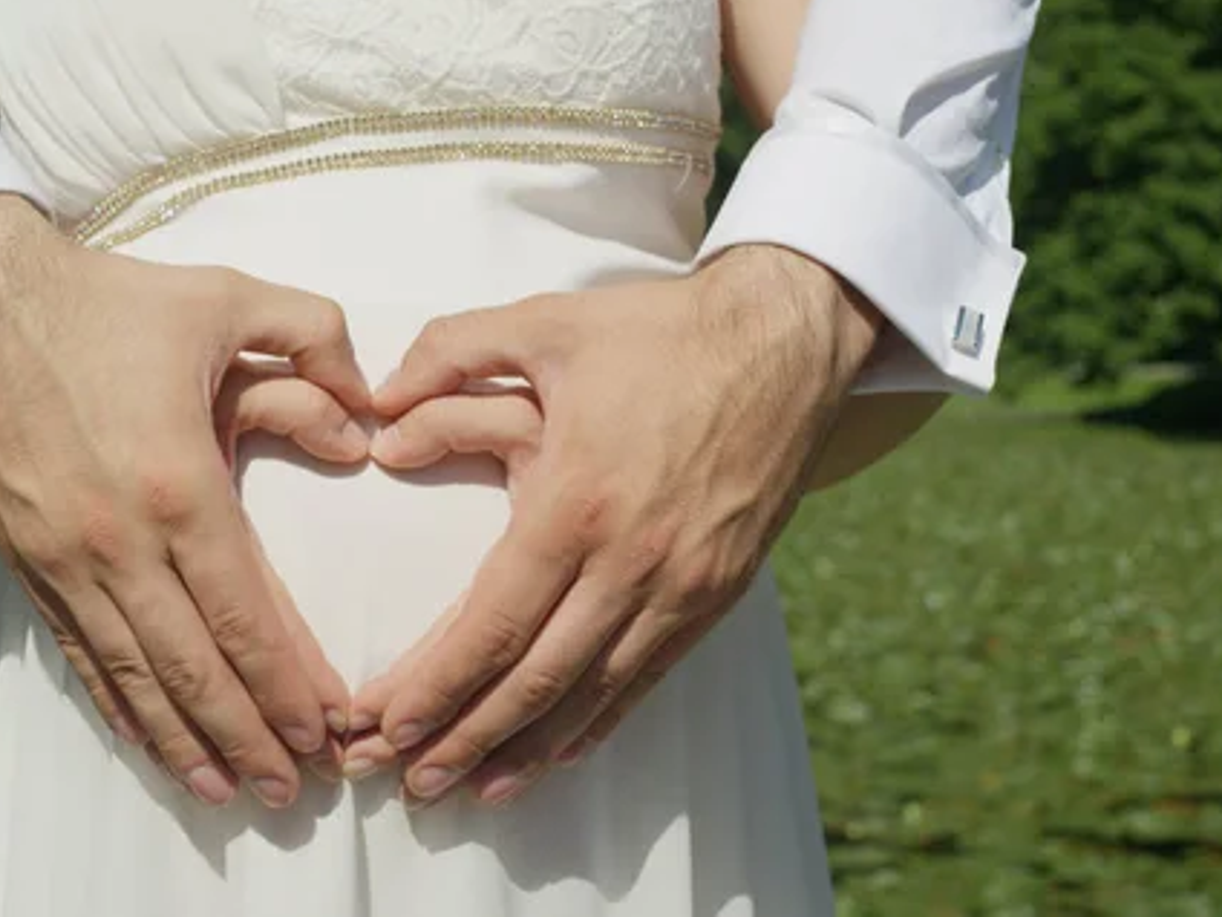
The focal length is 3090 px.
What's the buttoned cuff at pixel (883,249)'s width? Report lengths in inches. Tell me briefly.
=> 4.0 in, roughly.
Where along the depth axis is the gold beaded belt at pixel (399,148), counting from the camera? Report lengths in inches. Tell me briefly.
=> Somewhere near 41.1 in.
depth of the buttoned cuff at pixel (883,249)
Report lengths in inches. Tell me briefly.
=> Close to 39.0 in.
